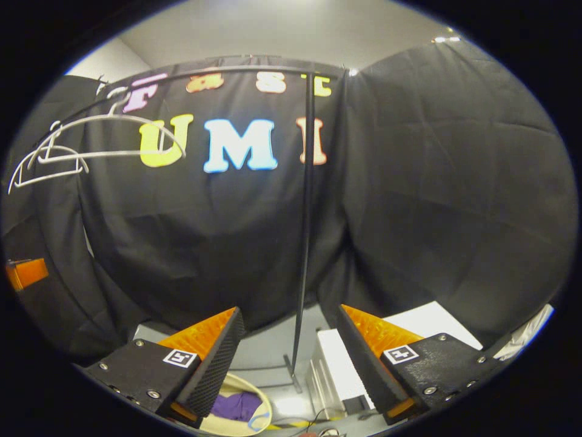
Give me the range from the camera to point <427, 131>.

576 mm

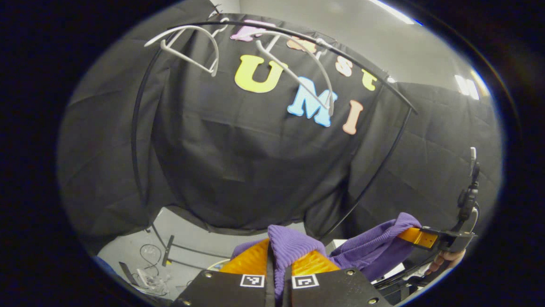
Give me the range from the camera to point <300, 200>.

1209 mm

